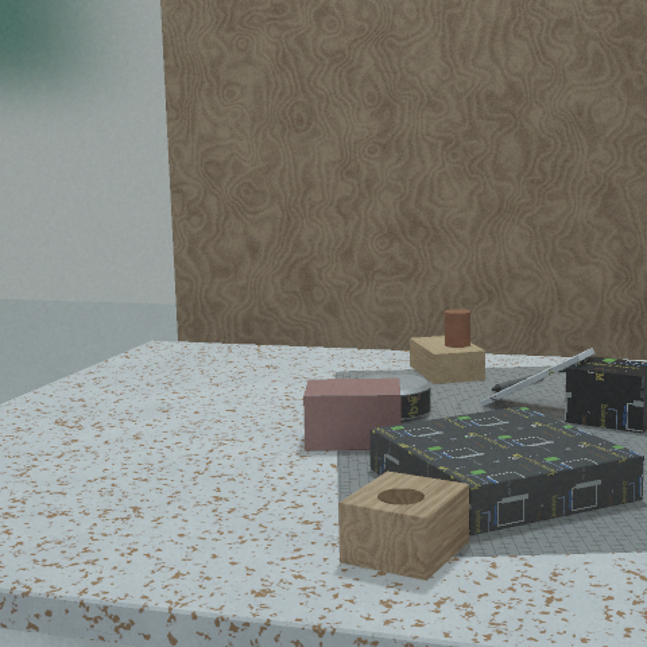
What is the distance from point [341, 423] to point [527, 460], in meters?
0.219 metres
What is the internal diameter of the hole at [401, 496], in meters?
0.034 metres
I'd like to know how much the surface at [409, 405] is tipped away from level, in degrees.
90°
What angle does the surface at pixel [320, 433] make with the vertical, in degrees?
0°
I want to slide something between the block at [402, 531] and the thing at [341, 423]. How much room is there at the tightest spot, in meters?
0.194 metres
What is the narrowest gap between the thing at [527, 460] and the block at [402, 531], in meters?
0.010 metres
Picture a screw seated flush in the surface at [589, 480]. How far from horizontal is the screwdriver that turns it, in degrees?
0°
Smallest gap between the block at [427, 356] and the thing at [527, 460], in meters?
0.258 metres
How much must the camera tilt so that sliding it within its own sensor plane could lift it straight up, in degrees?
10°
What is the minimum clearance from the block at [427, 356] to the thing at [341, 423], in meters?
0.202 metres
